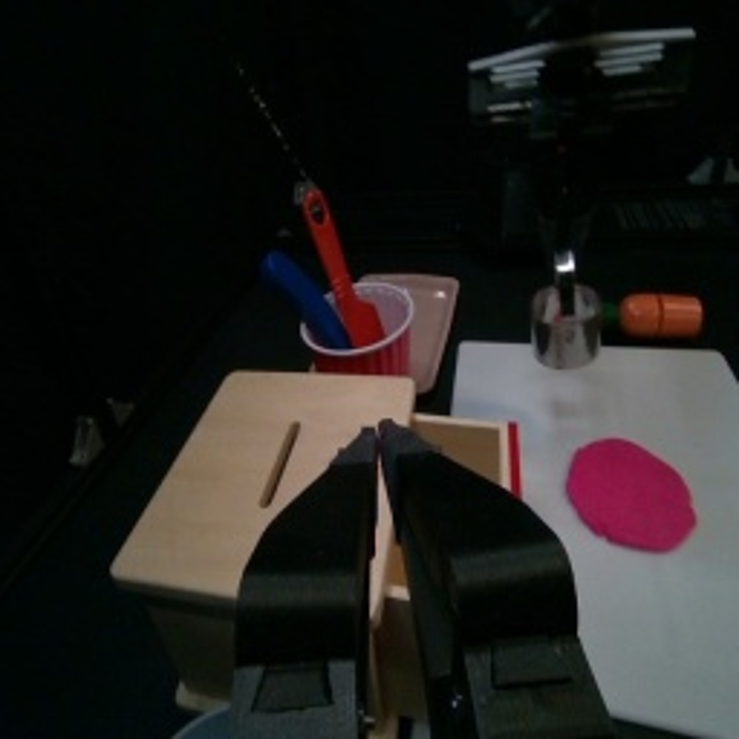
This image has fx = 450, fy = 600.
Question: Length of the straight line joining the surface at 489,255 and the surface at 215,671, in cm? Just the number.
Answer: 58.2

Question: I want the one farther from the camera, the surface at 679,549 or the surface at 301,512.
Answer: surface at 679,549

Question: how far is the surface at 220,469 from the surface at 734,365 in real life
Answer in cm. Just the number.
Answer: 52.3

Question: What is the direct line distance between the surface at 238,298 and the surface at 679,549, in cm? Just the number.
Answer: 62.6

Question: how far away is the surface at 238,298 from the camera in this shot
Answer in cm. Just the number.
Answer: 73.1

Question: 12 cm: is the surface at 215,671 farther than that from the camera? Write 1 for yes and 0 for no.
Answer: 1

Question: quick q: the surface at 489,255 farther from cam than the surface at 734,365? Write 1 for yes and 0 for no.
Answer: 1

